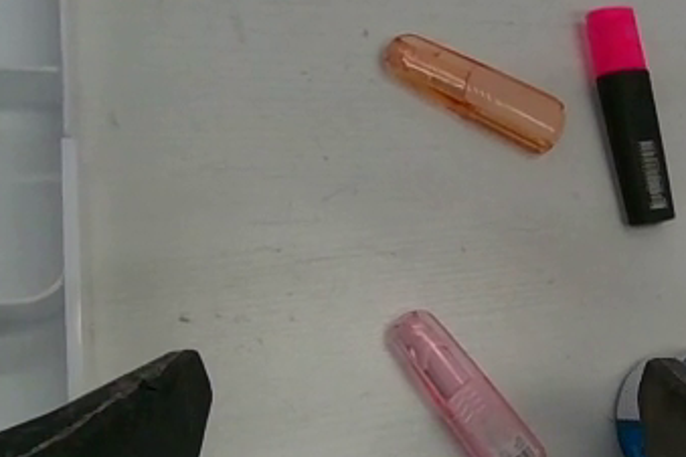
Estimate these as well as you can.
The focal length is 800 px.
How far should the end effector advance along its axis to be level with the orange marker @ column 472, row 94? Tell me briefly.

202 millimetres from the fingertips.

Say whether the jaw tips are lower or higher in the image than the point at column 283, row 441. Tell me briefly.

In the image, the jaw tips appear higher than the point at column 283, row 441.

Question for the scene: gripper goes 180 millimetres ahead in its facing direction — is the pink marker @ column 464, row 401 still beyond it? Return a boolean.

False

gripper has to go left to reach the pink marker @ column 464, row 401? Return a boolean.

False

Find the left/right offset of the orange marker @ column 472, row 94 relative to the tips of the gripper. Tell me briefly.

14 millimetres right, roughly.

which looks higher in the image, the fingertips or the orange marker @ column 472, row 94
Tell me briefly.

In the image, the orange marker @ column 472, row 94 appears higher than the fingertips.

